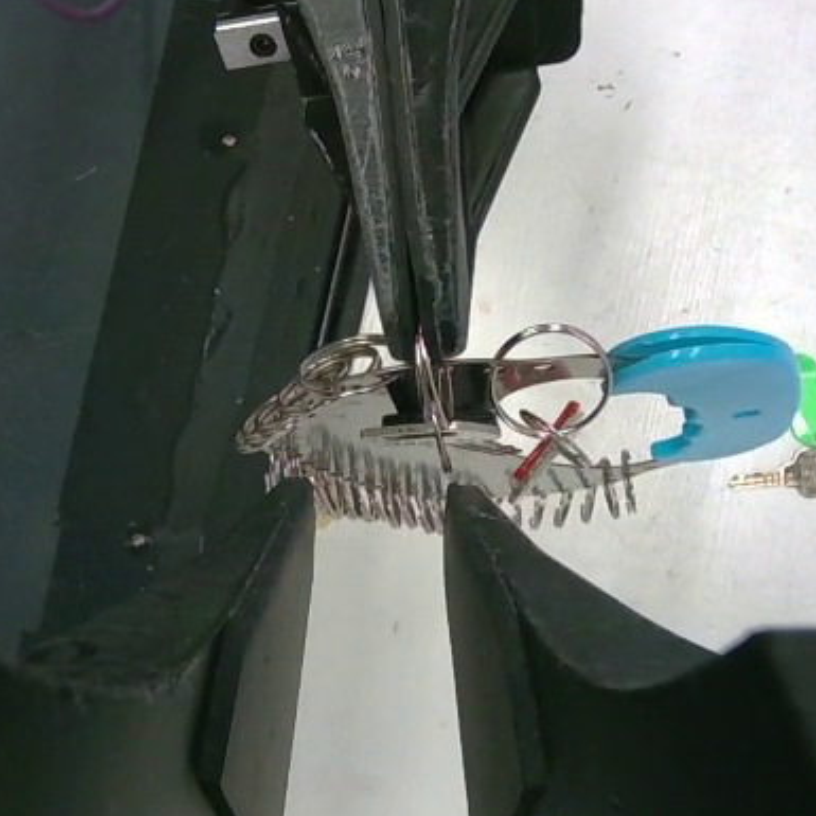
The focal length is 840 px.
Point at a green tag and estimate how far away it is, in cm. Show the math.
Pixel: (814, 422)
Edge pixels: (814, 361), (814, 446)
Size in the image = 446 - 361 = 85 px
Real size ~ 4.4 cm
Depth = focal length * real size / size in the image = 840 * 4.4 / 85 = 43.5 cm
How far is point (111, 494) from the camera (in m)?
0.496
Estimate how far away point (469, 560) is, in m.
0.108
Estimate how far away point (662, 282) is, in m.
0.451
